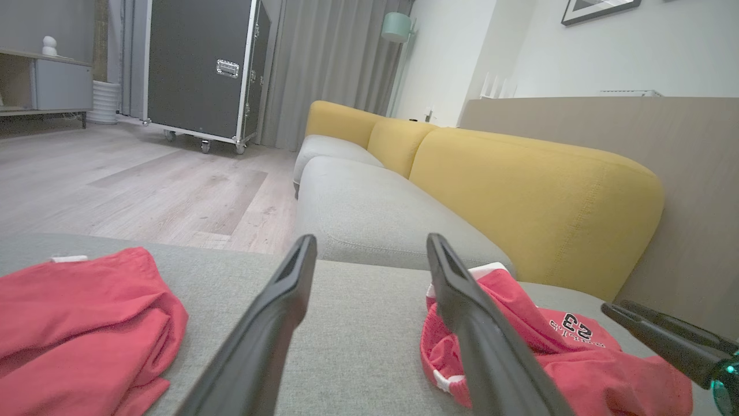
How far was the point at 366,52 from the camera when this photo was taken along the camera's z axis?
3241mm

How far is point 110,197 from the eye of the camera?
3.950 feet

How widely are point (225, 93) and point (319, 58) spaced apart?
1.417m

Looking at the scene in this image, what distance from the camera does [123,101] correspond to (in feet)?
9.424

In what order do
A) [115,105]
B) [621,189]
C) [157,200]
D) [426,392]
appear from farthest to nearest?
1. [115,105]
2. [157,200]
3. [621,189]
4. [426,392]

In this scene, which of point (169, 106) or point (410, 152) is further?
point (169, 106)

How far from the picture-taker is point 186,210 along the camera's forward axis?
4.182 feet

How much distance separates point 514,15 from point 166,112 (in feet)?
8.275

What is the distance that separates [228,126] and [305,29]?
159.9 centimetres

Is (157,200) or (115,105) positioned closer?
(157,200)

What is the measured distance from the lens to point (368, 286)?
1.259 ft

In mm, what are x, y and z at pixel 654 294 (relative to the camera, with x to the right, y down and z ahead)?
(780, 203, 741)

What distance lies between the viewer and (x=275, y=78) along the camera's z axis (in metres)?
3.123

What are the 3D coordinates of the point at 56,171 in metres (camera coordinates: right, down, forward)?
(-1.531, -0.244, 1.300)

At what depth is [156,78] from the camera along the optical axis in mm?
2014

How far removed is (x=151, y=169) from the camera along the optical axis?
1.656 metres

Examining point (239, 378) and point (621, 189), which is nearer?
point (239, 378)

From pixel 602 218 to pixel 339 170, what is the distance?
877 millimetres

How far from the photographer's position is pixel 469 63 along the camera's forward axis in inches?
71.98

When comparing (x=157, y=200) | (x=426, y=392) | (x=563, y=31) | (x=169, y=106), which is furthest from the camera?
(x=169, y=106)

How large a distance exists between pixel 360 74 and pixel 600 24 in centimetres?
248.3

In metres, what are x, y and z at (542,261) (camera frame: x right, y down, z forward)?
(0.465, 0.109, 0.751)

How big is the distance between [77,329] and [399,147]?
1.844 metres
